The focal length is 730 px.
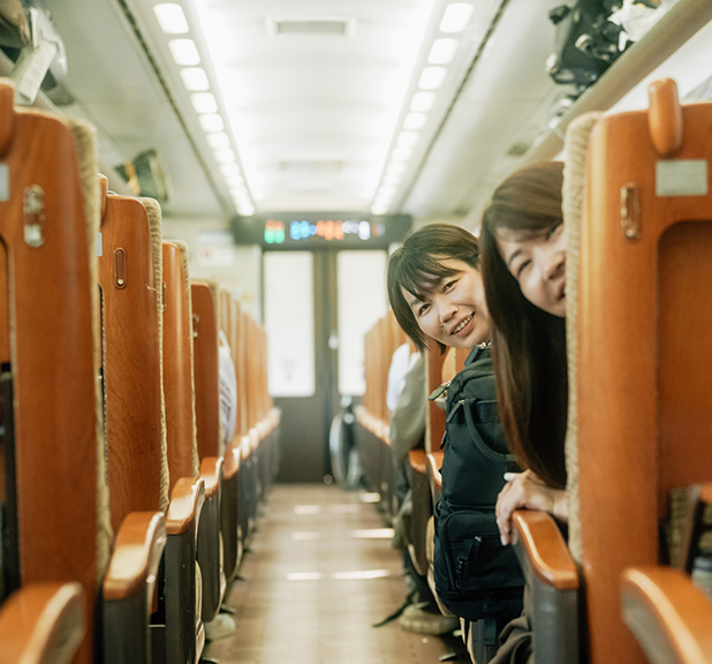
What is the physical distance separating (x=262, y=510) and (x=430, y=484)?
3.77 meters

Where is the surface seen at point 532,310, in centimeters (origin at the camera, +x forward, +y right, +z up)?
(138, 34, 4)

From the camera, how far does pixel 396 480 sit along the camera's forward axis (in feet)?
11.9

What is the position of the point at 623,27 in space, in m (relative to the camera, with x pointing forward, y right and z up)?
(2.93, 1.08, 1.23)

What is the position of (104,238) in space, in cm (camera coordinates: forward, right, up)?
(149, -52, 19)

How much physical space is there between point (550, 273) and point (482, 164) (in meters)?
5.41

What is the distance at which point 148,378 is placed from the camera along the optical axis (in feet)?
5.03

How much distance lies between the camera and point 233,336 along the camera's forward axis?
3.37m

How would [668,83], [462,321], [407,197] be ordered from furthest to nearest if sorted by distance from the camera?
[407,197], [462,321], [668,83]

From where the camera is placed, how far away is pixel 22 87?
2873mm

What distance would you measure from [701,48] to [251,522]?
334 centimetres

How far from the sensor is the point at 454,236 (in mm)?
2037

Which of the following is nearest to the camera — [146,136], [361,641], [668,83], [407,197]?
[668,83]

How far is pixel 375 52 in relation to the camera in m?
4.39

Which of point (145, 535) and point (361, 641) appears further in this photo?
point (361, 641)

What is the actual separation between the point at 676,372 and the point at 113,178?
4.03 meters

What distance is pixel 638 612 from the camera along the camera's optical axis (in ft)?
3.08

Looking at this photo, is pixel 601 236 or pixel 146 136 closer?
pixel 601 236

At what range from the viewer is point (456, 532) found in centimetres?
158

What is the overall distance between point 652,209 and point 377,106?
4.48 metres

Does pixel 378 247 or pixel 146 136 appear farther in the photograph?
pixel 378 247

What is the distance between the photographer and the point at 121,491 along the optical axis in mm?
1519

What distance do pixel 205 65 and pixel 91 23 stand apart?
71cm
